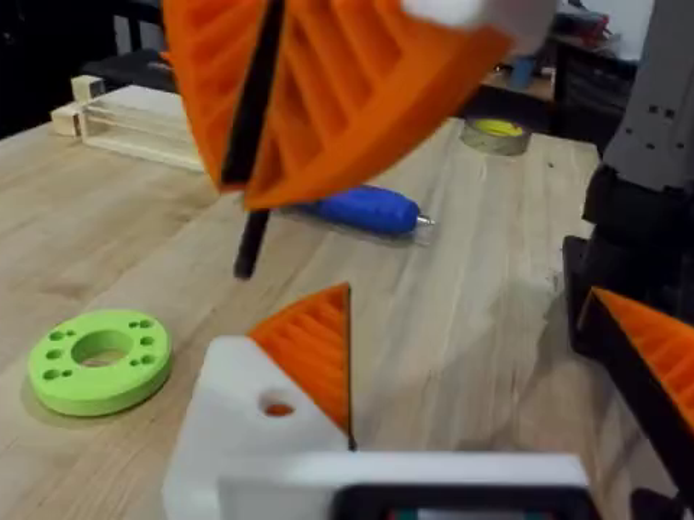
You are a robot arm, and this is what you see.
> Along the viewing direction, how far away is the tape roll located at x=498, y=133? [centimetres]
81.9cm
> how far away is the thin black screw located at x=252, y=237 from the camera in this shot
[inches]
5.9in
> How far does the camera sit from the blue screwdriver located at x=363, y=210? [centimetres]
54.5cm
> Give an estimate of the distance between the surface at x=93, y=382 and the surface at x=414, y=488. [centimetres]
30.1cm
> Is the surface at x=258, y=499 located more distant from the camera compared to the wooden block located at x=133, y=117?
no
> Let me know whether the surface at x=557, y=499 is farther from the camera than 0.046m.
yes
